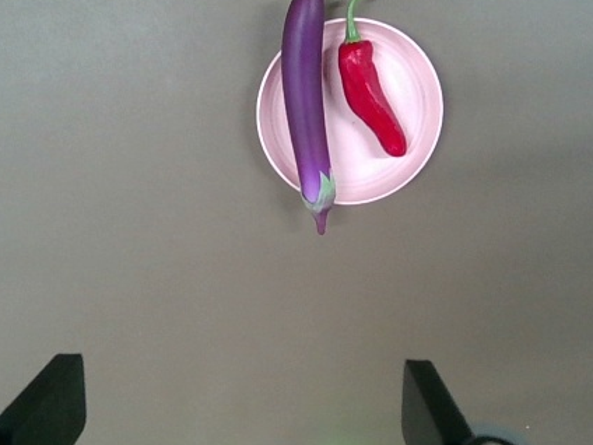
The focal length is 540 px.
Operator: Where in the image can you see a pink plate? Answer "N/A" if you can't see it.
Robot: 413,90
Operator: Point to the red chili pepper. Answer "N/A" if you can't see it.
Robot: 371,100
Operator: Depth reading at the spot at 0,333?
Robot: 67.3 cm
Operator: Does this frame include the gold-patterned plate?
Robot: no
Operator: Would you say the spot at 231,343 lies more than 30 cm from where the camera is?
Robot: yes
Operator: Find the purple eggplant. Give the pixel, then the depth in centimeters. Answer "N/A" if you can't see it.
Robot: 305,90, 53.0 cm
